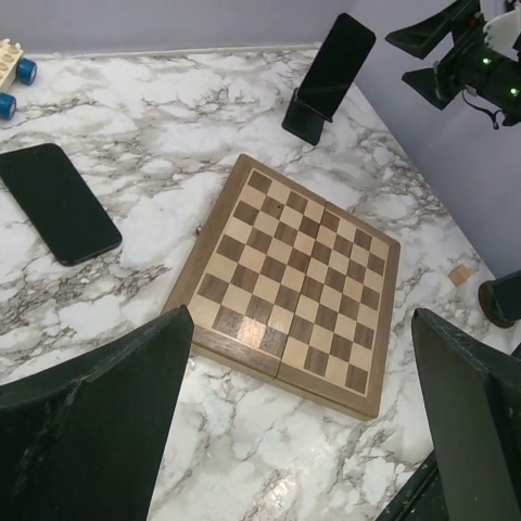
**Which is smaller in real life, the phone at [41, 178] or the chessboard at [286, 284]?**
The phone.

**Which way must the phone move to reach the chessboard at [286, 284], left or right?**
Right.

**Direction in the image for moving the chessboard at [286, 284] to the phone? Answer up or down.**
Up.

